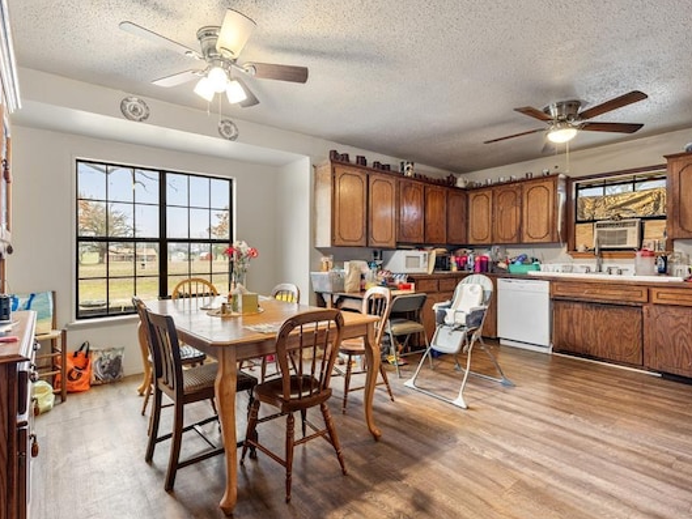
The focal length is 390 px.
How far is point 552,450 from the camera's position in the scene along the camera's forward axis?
239 centimetres

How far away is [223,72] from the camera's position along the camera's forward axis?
88.5 inches

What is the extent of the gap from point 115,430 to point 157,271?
1877mm

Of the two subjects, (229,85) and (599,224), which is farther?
(599,224)

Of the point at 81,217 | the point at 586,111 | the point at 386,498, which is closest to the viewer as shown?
the point at 386,498

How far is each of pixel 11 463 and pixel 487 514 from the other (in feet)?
6.16

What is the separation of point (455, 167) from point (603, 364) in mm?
3308

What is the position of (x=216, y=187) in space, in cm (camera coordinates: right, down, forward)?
(-151, -85, 453)

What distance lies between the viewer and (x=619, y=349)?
411 centimetres

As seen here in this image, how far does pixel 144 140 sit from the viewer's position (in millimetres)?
3751

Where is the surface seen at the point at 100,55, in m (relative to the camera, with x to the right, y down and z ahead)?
(-1.66, -1.38, 2.60)

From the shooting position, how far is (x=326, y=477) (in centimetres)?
210

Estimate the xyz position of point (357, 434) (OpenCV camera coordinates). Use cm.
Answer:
(8, 116, 259)

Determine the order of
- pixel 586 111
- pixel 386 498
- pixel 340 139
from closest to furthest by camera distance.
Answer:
pixel 386 498 < pixel 586 111 < pixel 340 139

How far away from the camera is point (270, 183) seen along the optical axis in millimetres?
4887

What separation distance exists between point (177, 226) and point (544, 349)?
4.50 m

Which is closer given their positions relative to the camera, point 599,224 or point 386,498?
point 386,498

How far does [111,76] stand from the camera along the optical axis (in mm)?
2906

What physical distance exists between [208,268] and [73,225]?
1.36m

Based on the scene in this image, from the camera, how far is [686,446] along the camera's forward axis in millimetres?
2432

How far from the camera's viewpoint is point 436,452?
2352 millimetres

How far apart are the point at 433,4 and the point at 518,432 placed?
105 inches
